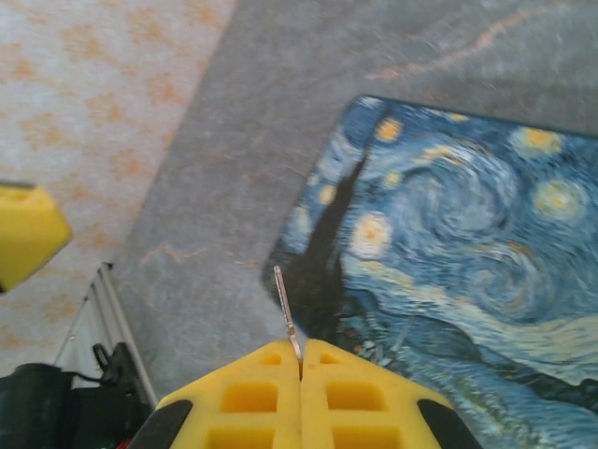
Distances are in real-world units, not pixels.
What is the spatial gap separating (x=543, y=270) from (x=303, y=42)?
1.198ft

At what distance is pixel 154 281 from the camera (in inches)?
19.23

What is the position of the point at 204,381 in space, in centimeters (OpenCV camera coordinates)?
(-1.9, 3.1, 7.1)

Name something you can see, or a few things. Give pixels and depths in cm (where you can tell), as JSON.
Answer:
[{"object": "painted box", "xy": [448, 235], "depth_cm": 14.8}, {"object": "key", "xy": [287, 313]}]

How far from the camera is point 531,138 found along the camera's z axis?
0.136 metres

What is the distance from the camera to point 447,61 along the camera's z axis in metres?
0.264

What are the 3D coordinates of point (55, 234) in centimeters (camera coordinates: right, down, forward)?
(-12.0, 0.6, 17.5)

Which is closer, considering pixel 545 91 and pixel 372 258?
pixel 372 258

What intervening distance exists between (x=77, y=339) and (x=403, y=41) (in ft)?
2.214

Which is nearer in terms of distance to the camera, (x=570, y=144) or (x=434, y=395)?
(x=434, y=395)

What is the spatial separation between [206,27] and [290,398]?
674 millimetres

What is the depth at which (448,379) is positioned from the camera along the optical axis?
0.132 metres

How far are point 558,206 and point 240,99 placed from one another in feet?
1.353

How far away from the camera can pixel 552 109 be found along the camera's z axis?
205 mm

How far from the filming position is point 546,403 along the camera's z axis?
0.111m

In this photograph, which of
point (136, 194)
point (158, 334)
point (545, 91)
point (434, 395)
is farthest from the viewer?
point (136, 194)

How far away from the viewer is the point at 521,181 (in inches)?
5.28

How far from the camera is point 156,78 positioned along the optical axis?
0.597 meters
